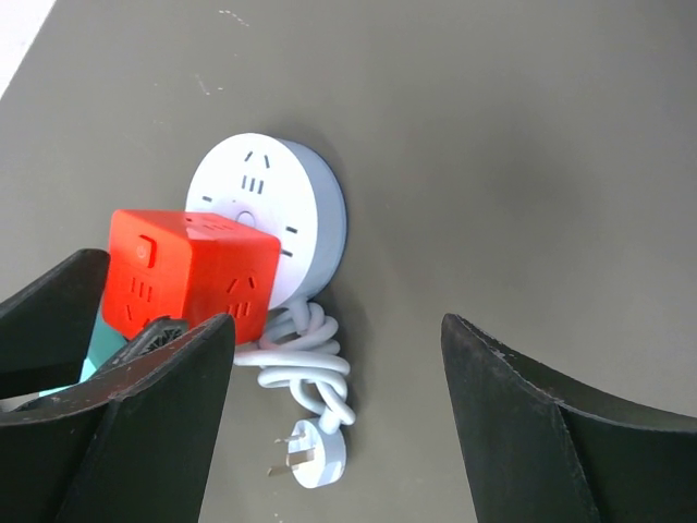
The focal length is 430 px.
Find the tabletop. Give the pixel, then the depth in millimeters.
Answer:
(523, 163), 194 millimeters

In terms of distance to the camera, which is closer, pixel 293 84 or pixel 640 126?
pixel 640 126

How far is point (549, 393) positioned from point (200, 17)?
0.318m

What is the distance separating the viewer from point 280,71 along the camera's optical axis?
260mm

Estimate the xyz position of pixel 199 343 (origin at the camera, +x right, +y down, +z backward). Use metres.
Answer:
(-0.039, 0.021, -0.113)

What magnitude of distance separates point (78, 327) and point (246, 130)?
0.152m

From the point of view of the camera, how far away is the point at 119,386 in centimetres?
8.4

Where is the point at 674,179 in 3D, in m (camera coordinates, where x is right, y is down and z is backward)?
(0.129, -0.034, -0.167)

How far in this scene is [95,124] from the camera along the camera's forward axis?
0.360 m

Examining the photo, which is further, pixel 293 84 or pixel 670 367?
pixel 293 84

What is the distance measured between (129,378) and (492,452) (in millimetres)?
83

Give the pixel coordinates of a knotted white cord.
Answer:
(310,365)

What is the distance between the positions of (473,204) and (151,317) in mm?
161

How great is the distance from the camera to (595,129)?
17.9cm

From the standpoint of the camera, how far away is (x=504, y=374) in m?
0.093

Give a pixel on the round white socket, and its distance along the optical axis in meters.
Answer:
(256,180), 0.233 meters

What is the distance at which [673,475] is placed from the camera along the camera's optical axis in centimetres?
5.0

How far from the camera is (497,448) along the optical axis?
97 millimetres

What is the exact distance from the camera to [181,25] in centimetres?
30.1

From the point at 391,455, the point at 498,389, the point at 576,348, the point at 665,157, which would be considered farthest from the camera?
the point at 391,455
